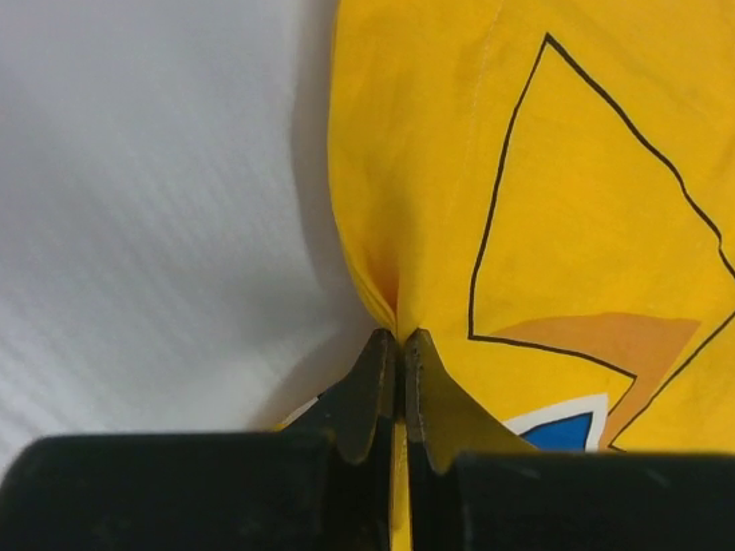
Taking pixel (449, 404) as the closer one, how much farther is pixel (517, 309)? around 8.6 centimeters
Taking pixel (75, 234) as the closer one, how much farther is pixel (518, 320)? around 5.7 centimeters
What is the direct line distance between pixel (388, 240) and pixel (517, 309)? around 5.8 centimeters
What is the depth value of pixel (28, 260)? around 11.8 centimeters
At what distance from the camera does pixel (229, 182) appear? around 12.8 centimeters
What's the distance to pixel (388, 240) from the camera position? around 14.5 centimeters
